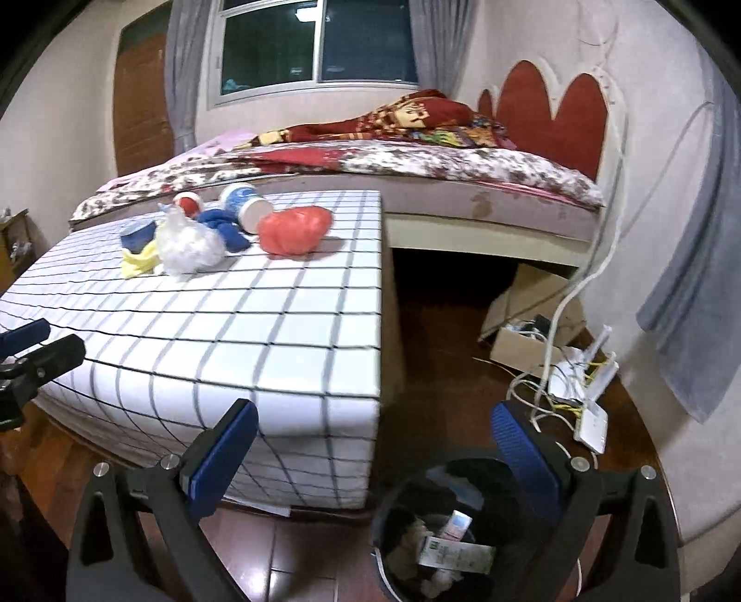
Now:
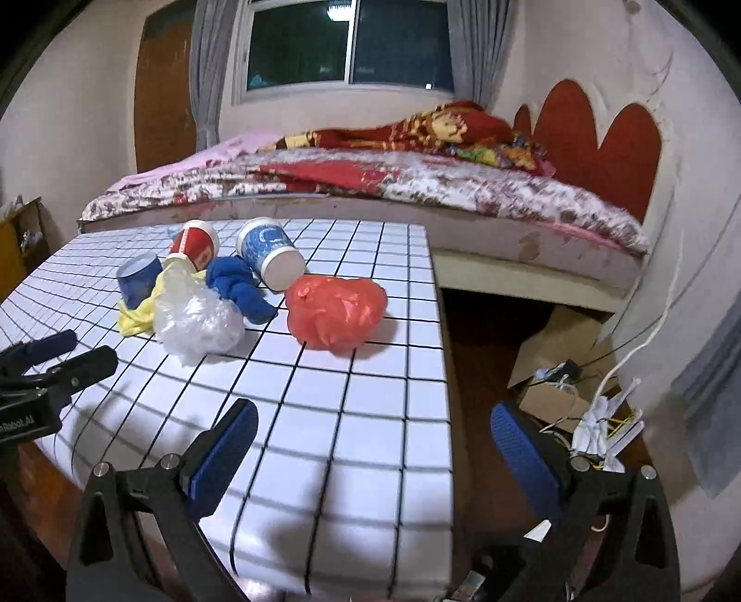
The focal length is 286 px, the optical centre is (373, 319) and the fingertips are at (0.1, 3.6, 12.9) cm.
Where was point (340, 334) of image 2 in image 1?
[295, 238]
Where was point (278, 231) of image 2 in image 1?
[253, 190]
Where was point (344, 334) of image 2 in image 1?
[298, 237]
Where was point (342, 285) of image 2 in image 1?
[298, 209]
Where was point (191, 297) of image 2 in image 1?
[187, 226]
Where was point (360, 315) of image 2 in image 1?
[310, 222]
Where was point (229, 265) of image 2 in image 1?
[213, 214]
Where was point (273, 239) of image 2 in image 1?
[249, 194]
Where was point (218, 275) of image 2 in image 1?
[205, 220]
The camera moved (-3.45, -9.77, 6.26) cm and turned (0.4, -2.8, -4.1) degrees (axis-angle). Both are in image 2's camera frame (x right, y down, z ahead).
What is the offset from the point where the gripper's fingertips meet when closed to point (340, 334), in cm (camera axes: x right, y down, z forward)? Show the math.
In image 1: (295, 238)
Lens distortion: small
Without the rotation = (295, 238) rotated by (-0.4, 2.8, 4.1) degrees = (316, 236)
Shift in y = 236 - 334 = -98 px
Pixels from centre = 236 - 319 = -83 px
Depth = (focal length * move down - pixels from centre * move ahead) / shift = (286 * (-9.77) - (-83) * 6.26) / (-98) = (-2794.22 - (-519.58)) / (-98) = -2274.64 / (-98) = 23.2 cm
Right of the camera = (x - centre x) * depth / focal length = (340 - 373) * 23.2 / 286 = -2.7 cm
Down from the camera = (y - centre y) * depth / focal length = (334 - 319) * 23.2 / 286 = 1.2 cm
Offset = (right, down, depth) - fingertips = (-2.7, 1.2, 23.2) - (0.1, 3.6, 12.9) = (-2.8, -2.4, 10.3) cm
If I closed now, would that point be between the fingertips? no
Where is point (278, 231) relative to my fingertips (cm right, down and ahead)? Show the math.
In image 1: (253, 190)
Lens distortion: too large to triangulate
Depth by eye: about 31.9 cm
Right of the camera: about -11.4 cm
Down from the camera: about -10.6 cm
Offset = (right, down, depth) - fingertips = (-11.4, -10.6, 31.9) - (0.1, 3.6, 12.9) = (-11.5, -14.2, 19.0) cm
If I closed now, would that point be between the fingertips? no
